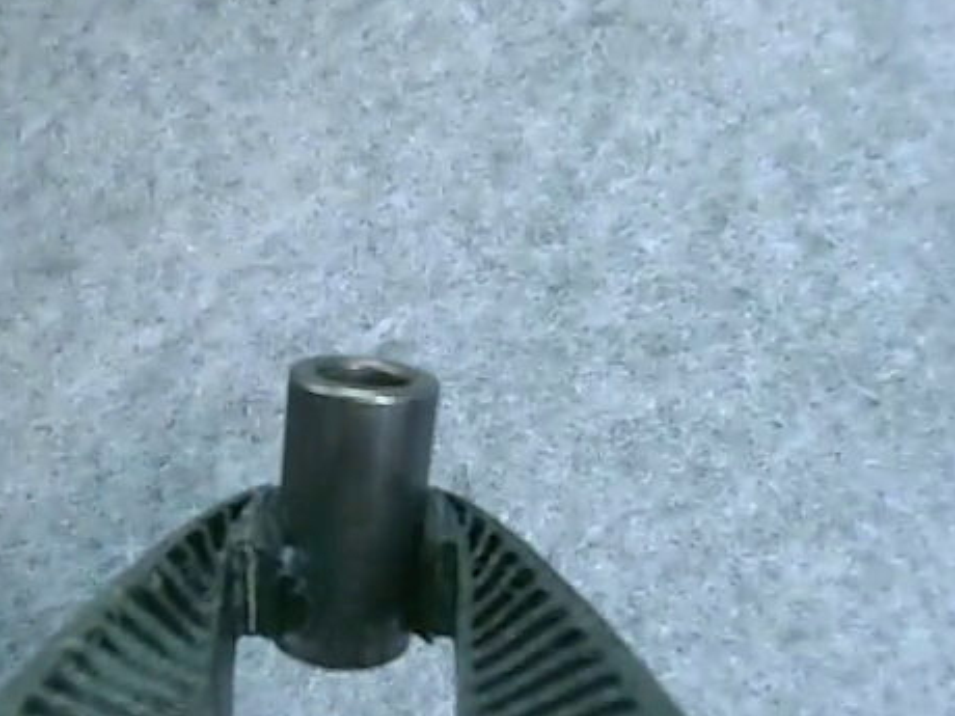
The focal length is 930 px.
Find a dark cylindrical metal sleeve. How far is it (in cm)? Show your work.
Pixel: (360, 428)
Opposite edges: (337, 668), (366, 360)
Span in the image = sqrt((366 - 337)**2 + (668 - 360)**2) = 309 px
Actual span ~ 3.9 cm
Depth = focal length * actual span / span in the image = 930 * 3.9 / 309 = 11.7 cm
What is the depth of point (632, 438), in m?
0.195
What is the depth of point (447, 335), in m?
0.207
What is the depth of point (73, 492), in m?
0.208
